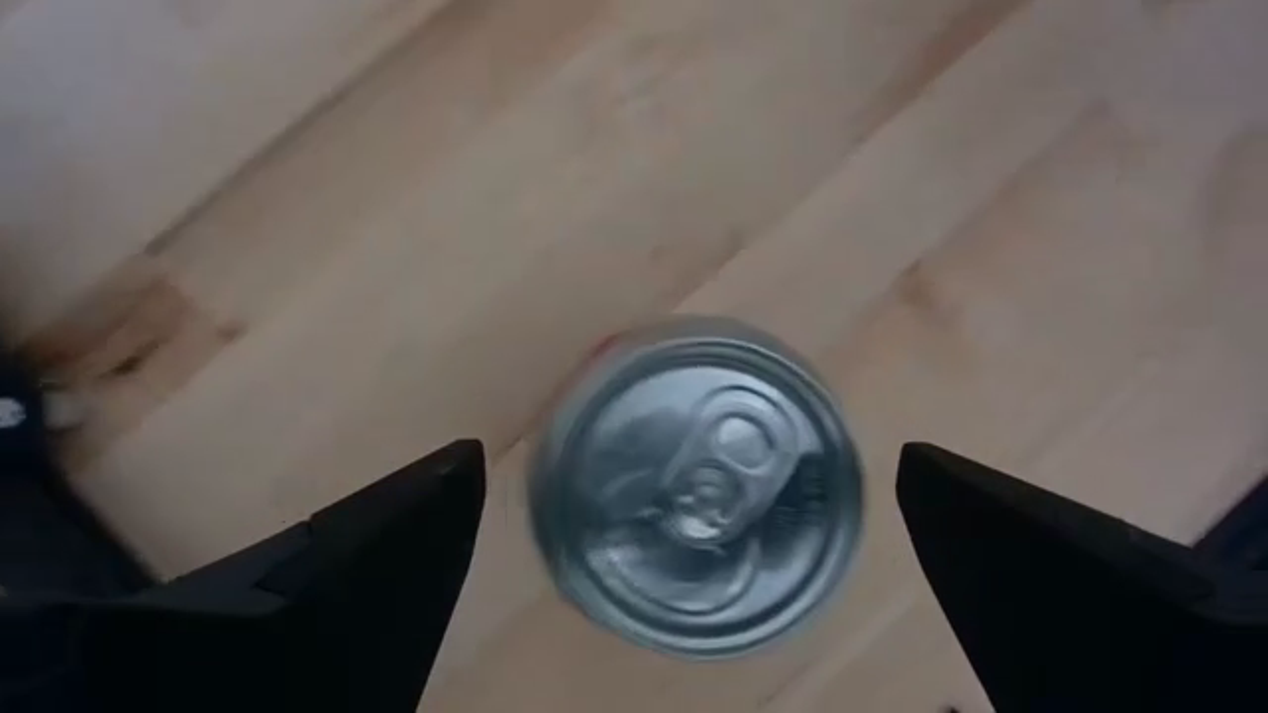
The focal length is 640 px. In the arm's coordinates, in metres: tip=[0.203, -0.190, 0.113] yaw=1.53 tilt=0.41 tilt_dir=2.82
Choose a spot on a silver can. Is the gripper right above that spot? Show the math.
Silver can: pixel (698, 478)
Where the gripper would land: (688, 468)
Offset right in the picture: about 0.002 m
Offset up in the picture: about -0.002 m
Picture right, in the arm's axes = (cos(yaw), sin(yaw)) = (cos(1.53), sin(1.53)) = (0.041, 0.999)
Picture up, in the arm's axes = (-sin(yaw), cos(yaw)) = (-0.999, 0.041)
Move = offset right * picture right + offset up * picture up = 0.002 * (0.041, 0.999) + (-0.002) * (-0.999, 0.041) = (0.002, 0.002) m
Goal = tip + move = (0.203, -0.190) + (0.002, 0.002) = (0.205, -0.188) m
Length of the move = sqrt(0.002^2 + 0.002^2) = 0.003 m
Lined up (within 0.02 m)? 0.003 < 0.02, so yes
